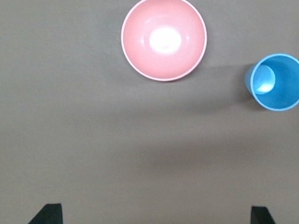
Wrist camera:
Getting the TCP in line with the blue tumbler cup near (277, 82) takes 7.2 inches right and 1.5 inches up.
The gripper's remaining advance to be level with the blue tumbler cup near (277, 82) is 15.5 inches.
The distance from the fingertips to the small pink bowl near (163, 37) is 16.4 inches.
